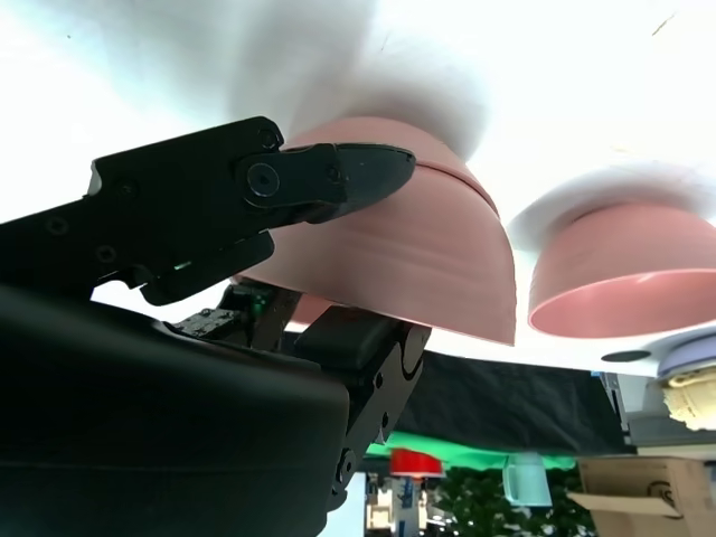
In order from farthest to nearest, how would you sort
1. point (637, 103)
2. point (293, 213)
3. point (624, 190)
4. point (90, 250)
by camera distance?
point (624, 190), point (637, 103), point (293, 213), point (90, 250)

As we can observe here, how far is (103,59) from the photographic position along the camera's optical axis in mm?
176

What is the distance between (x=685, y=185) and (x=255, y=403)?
11.04 inches

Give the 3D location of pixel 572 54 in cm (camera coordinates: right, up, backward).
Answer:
(8.3, 8.6, -17.3)

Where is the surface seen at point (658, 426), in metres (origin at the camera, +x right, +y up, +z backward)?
(1.022, -0.534, -1.499)

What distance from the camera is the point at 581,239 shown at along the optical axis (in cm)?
25.7

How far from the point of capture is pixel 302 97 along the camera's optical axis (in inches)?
7.70

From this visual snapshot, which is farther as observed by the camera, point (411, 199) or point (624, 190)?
point (624, 190)

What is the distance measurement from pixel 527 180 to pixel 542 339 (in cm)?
33.0

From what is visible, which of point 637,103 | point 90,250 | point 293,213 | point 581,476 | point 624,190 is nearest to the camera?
point 90,250

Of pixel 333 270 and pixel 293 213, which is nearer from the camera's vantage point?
pixel 293 213

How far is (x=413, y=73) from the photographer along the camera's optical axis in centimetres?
18.2

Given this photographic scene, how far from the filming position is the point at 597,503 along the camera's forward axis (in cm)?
162.2

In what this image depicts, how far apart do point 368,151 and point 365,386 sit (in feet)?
0.194

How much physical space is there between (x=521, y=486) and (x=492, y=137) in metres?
0.799

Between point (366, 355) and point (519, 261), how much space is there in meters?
0.259

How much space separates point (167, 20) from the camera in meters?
0.161

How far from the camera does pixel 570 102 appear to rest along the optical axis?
19.5cm

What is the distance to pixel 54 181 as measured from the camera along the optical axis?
9.91 inches

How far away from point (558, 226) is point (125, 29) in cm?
26.4

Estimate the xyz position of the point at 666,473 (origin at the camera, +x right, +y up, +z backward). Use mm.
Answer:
(1091, -724, -1559)

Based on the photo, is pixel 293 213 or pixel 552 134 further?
pixel 552 134

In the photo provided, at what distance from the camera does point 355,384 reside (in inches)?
4.45
